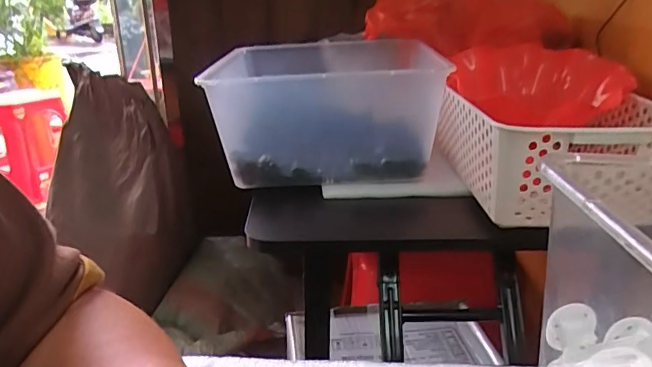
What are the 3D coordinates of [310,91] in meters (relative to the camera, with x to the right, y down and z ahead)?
(-0.018, -0.106, 0.569)

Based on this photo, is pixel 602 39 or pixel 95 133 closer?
pixel 602 39

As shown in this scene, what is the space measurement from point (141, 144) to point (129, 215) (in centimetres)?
17.6

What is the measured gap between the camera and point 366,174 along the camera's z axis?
61.0 cm

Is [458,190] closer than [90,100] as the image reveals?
Yes

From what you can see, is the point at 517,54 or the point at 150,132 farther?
the point at 150,132

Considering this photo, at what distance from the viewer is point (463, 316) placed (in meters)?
0.627

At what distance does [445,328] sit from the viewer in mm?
627

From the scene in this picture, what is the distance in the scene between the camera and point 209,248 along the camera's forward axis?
4.095 feet

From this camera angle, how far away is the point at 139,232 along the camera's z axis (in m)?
1.089

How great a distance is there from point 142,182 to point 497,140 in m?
0.803

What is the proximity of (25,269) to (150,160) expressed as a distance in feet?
2.675

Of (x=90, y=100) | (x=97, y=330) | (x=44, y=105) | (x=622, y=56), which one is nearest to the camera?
(x=97, y=330)

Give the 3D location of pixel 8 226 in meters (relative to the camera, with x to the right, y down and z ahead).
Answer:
(-0.157, 0.021, 0.244)

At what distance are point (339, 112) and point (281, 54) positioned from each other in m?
0.273

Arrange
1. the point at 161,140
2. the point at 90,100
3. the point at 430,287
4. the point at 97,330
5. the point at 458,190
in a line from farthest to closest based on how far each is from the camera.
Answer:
the point at 90,100
the point at 161,140
the point at 430,287
the point at 458,190
the point at 97,330

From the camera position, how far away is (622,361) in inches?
9.93

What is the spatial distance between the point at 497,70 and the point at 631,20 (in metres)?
0.186

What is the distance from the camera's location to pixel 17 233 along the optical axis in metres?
0.248

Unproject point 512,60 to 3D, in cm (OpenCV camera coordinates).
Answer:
(27.1, -17.9, 71.9)

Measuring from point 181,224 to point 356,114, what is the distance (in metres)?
0.609

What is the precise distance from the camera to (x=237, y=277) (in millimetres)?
1152

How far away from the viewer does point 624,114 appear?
1.889ft
